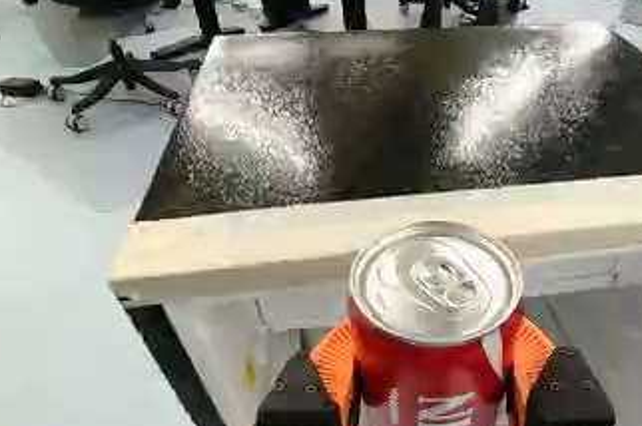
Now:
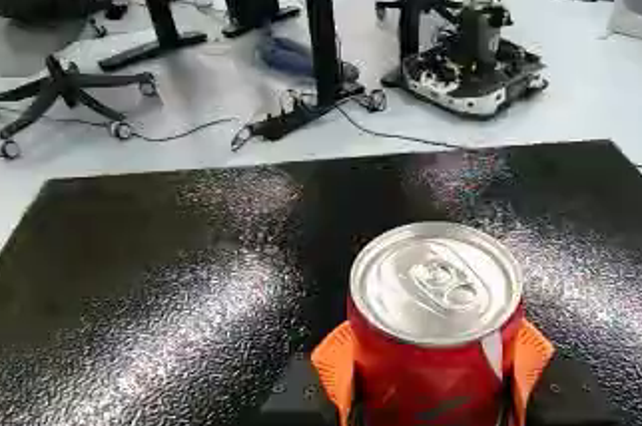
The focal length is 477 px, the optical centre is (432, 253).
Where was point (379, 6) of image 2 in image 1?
[403, 2]
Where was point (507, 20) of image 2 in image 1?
[524, 6]
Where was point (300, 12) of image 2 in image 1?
[329, 8]
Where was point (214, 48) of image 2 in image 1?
[251, 41]
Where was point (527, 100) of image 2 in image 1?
hidden
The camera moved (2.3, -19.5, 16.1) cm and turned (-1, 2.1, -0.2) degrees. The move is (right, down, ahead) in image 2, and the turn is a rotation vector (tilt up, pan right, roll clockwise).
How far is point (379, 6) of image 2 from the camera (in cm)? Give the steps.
Match in image 1: (403, 2)
Lens distortion: small
With the camera's turn undone = (403, 2) rotated by (1, -2.1, 0.2) degrees = (386, -10)
Parallax in y = -10 - 6 = -16 px
Pixels from centre = -10 - 253 = -263 px
Depth = (focal length * move down - pixels from centre * move ahead) / parallax = (477 * (-19.5) - (-263) * 16.1) / (-16) = (-9301.5 - (-4234.3)) / (-16) = -5067.2 / (-16) = 316.7 cm
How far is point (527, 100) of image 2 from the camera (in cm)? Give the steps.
Match in image 1: hidden, so can't triangulate
Estimated depth: about 234.7 cm
